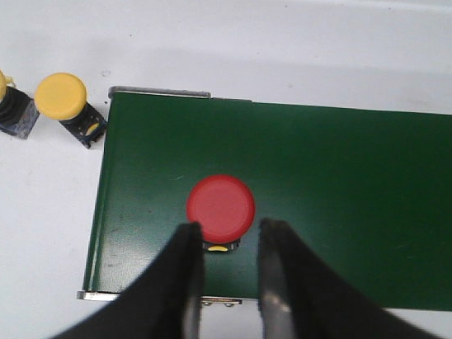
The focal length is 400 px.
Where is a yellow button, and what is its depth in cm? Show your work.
Pixel: (61, 91)
Endpoints: (35, 96), (86, 96)
Size in the image = 86 - 35 = 51 px
Actual size ≈ 3.7 cm
Depth = focal length · actual size / size in the image = 400 · 3.7 / 51 = 29.0 cm
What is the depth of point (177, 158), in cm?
30.4
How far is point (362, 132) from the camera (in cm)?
31.5
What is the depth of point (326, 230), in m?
0.294
